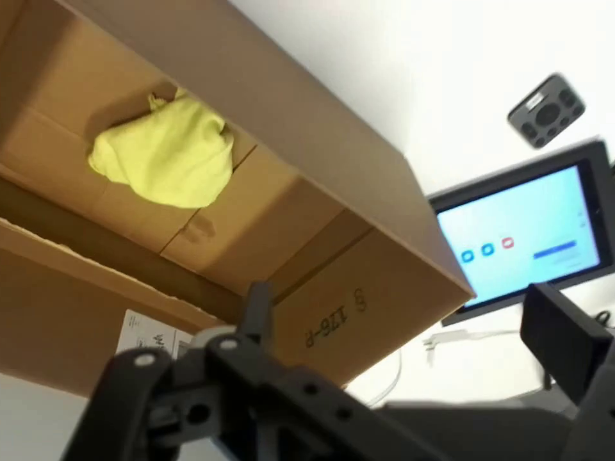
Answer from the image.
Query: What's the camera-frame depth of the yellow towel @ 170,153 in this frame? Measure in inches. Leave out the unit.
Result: 21.9
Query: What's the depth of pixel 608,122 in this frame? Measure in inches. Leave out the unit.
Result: 26.8
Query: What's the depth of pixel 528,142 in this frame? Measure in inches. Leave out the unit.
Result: 26.4
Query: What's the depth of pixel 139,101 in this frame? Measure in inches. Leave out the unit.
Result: 22.5
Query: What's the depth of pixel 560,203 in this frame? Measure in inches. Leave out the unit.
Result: 27.9
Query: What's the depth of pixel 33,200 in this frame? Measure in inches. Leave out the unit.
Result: 25.3
